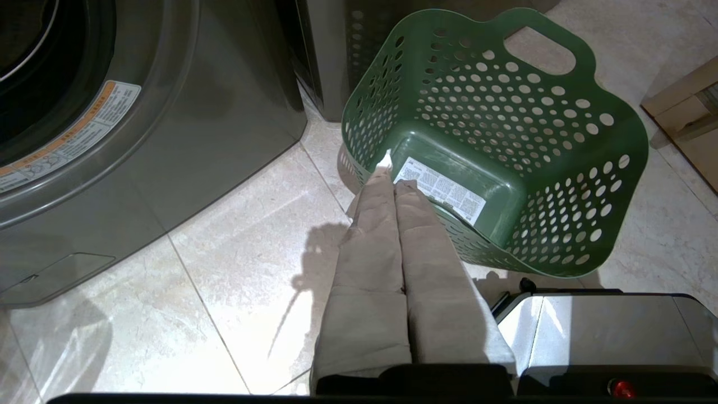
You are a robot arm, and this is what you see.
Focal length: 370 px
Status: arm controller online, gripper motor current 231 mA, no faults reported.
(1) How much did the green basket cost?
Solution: The photo doesn't show its price, so I can't tell.
(2) How far is the point at x=337, y=229 from me, looking through this camera? Report lengths in cm.
Solution: About 75.1 cm.
(3) Check whether the distance from the camera to the laundry basket at x=493, y=139 is below 34 cm. (yes/no)
Solution: No
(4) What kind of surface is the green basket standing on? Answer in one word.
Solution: Tile
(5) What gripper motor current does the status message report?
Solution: 231 mA
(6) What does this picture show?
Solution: A gripper with two beige, cloth-like fingers reaches toward a green perforated plastic basket on a tiled floor, beside a grey front-loading laundry machine.
(7) Hey, which is nearer the camera, the point at x=622, y=194 or the point at x=689, y=118?
Solution: That would be the point at x=622, y=194.
(8) What is the distance between the camera and the point at x=259, y=193? Report lengths in cm.
Solution: It's 76.6 cm away.
